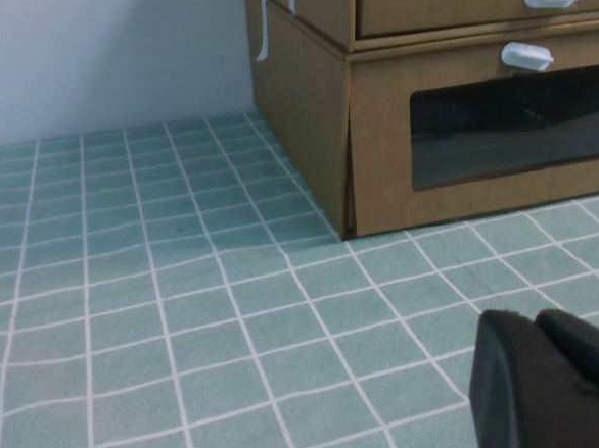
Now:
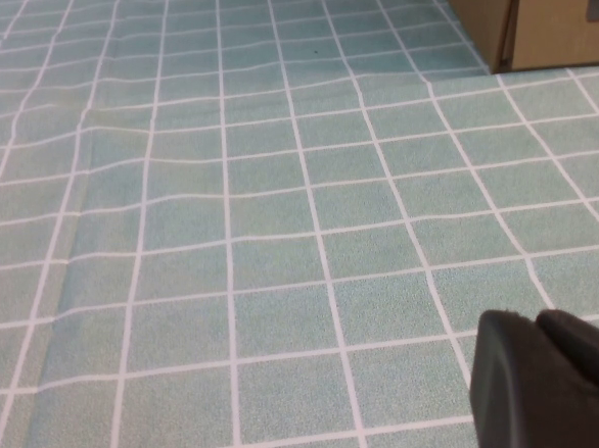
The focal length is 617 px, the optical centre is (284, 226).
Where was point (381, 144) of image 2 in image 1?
[246, 320]
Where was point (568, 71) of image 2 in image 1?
[406, 233]
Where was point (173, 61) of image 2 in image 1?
[36, 251]
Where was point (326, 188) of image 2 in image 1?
[193, 374]
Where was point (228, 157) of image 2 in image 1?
[92, 352]
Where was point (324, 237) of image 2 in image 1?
[192, 431]
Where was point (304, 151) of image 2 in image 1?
[170, 336]
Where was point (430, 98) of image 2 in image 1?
[289, 269]
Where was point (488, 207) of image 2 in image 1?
[347, 377]
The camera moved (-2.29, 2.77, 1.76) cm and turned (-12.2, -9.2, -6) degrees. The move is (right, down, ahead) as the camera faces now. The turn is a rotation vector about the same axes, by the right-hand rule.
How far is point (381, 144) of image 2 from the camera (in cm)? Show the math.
Match in image 1: (246, 320)
Lens distortion: small
Corrected for the turn = (246, 320) rotated by (12.2, 9.2, 6) degrees = (343, 189)
Parallax in y = 189 - 144 = 45 px
Pixels from centre = 189 - 226 = -37 px
Depth = (focal length * move down - pixels from centre * move ahead) / parallax = (617 * 2.77 - (-37) * 1.76) / 45 = (1709.09 - (-65.12)) / 45 = 1774.21 / 45 = 39.4 cm
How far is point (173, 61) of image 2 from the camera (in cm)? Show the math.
Match in image 1: (36, 251)
Lens distortion: small
Corrected for the turn = (36, 251) rotated by (12.2, 9.2, 6) degrees = (147, 100)
Parallax in y = 100 - 61 = 39 px
Pixels from centre = 100 - 226 = -126 px
Depth = (focal length * move down - pixels from centre * move ahead) / parallax = (617 * 2.77 - (-126) * 1.76) / 39 = (1709.09 - (-221.76)) / 39 = 1930.85 / 39 = 49.5 cm
